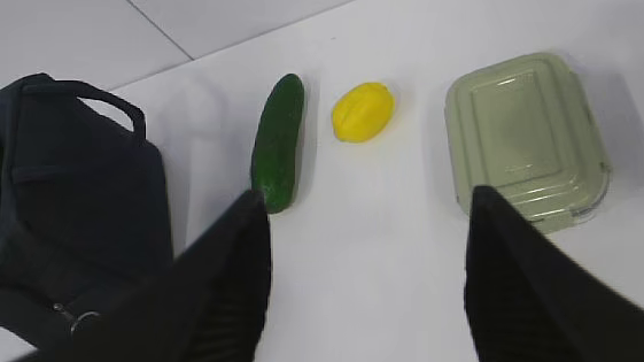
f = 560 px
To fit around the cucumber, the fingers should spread 0.05m.
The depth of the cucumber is 0.55m.
